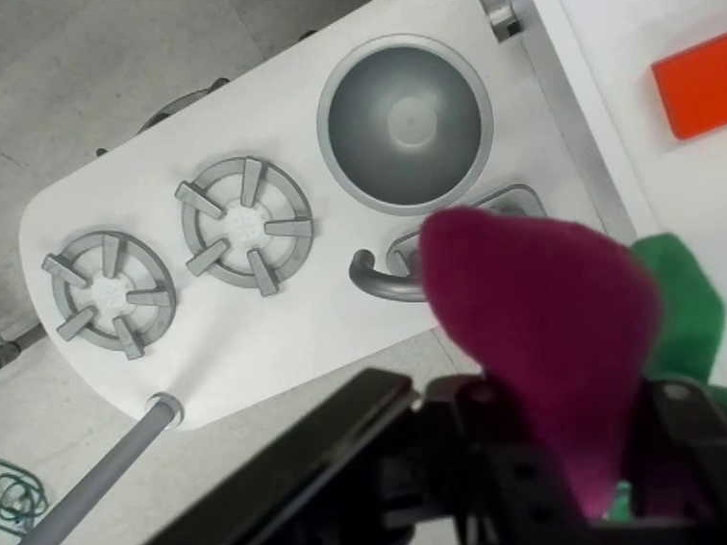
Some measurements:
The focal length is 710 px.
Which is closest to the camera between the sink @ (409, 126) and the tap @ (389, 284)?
The tap, I think.

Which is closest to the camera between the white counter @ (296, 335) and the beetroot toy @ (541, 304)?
The beetroot toy, I think.

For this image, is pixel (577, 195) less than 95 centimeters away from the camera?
Yep.

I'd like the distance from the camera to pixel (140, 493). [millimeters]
Somewhere near 1425 millimeters.

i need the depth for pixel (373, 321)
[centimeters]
Around 71.8 centimeters.

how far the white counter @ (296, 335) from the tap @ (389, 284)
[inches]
I get 9.0 inches.

